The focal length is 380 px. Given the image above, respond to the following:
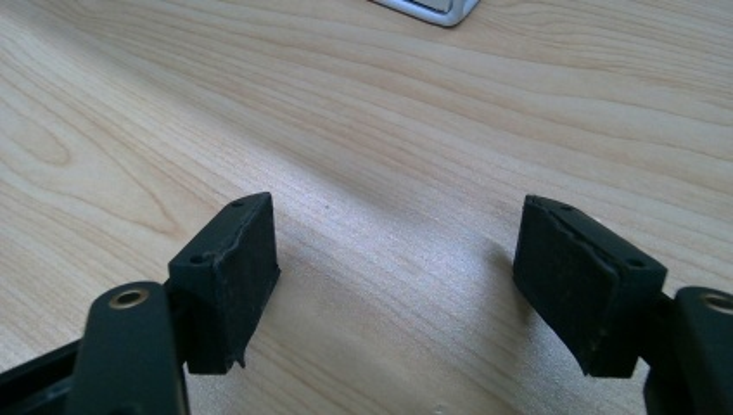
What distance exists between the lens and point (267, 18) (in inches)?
6.16

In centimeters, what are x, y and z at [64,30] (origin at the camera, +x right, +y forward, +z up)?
(-12.3, 15.2, 7.2)

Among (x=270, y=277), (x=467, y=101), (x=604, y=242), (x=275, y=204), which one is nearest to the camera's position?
(x=604, y=242)

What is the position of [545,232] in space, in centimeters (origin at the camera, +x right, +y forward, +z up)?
(3.8, 8.0, -0.5)

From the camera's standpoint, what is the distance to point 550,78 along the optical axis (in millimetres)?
141

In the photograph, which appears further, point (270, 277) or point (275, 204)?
point (275, 204)

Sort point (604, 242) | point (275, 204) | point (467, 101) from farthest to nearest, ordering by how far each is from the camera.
point (467, 101) → point (275, 204) → point (604, 242)

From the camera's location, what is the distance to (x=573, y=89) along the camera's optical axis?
13.9 centimetres

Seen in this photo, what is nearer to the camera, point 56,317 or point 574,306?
point 574,306

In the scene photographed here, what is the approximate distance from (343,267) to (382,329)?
2.0cm

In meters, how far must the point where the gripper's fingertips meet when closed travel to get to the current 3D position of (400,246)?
0.006

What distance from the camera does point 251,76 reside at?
0.140 meters

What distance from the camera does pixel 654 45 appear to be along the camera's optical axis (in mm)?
150

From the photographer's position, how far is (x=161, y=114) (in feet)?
0.431

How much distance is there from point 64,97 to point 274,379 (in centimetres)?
12.7

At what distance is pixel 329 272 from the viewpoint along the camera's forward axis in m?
0.105

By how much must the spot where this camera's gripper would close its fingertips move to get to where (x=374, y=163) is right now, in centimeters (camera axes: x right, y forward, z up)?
(-0.6, 1.0, 2.1)

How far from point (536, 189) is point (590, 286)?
5.7cm

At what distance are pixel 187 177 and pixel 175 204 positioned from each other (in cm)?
1.0

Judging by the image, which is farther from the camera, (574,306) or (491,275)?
(491,275)

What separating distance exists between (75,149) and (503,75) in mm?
153

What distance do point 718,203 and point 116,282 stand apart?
0.591ft

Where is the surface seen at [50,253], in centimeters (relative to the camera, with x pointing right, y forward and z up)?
(-9.0, 10.7, -1.3)

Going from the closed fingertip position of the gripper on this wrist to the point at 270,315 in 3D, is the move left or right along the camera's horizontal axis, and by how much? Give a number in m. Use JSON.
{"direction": "left", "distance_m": 0.034}

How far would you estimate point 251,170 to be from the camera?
120mm

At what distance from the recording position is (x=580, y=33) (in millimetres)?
153

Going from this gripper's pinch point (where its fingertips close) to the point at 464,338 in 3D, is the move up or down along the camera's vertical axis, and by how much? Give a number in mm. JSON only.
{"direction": "down", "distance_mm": 27}
